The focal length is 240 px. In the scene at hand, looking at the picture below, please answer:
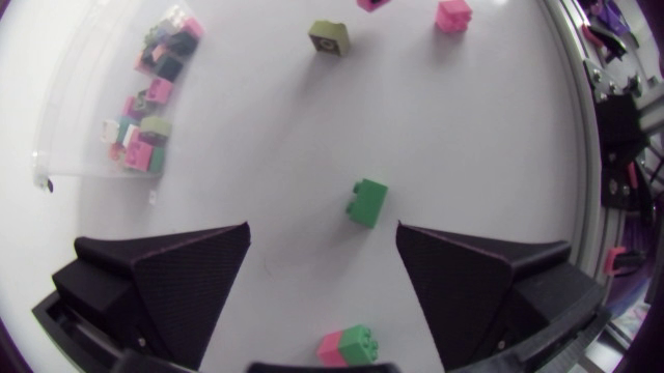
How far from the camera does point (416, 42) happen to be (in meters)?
0.197

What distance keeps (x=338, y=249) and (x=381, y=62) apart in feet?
0.572

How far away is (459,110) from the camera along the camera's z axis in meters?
0.179

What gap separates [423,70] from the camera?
0.192 meters

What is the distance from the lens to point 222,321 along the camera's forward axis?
0.205m

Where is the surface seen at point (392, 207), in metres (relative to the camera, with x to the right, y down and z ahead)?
(0.057, 0.032, 0.184)

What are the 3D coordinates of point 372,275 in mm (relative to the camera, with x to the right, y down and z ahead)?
(42, 89, 179)

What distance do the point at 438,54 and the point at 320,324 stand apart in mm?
280

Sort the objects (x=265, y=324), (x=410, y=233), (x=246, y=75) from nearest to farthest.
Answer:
(x=410, y=233)
(x=265, y=324)
(x=246, y=75)

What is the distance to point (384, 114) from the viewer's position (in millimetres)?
196

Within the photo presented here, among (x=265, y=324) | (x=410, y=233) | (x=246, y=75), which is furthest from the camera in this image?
(x=246, y=75)

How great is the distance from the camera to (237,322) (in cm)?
20.1

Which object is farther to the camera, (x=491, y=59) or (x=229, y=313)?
(x=229, y=313)

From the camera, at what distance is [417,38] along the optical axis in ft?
0.646

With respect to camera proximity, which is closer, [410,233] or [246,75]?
[410,233]

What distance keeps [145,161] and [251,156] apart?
0.140 meters

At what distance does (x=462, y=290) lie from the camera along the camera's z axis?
0.053 meters

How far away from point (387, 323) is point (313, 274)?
8.2 cm

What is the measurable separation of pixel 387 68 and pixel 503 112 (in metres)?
0.121

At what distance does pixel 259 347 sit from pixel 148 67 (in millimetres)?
335

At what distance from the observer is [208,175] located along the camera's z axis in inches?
9.13

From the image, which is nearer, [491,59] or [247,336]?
[491,59]

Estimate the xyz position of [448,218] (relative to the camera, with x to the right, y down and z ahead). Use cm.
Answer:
(10.4, 4.0, 17.1)
